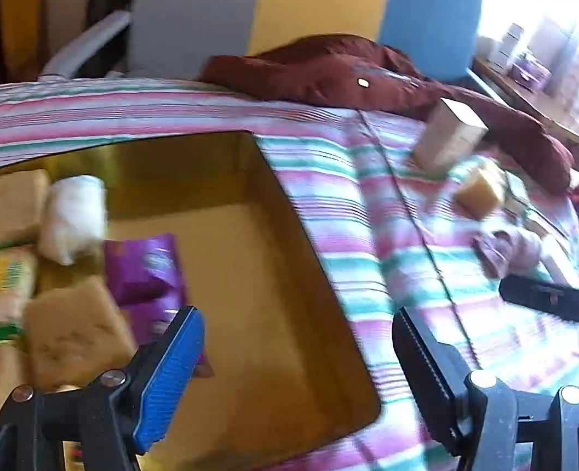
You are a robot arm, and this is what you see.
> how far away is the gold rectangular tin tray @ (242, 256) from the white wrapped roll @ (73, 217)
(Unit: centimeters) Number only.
14.4
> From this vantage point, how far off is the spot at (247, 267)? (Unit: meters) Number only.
0.278
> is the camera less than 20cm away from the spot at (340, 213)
no
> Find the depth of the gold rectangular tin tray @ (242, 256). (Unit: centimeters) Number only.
28.4
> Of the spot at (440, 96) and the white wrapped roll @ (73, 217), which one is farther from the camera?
spot at (440, 96)
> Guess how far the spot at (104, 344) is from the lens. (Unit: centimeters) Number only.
16.9
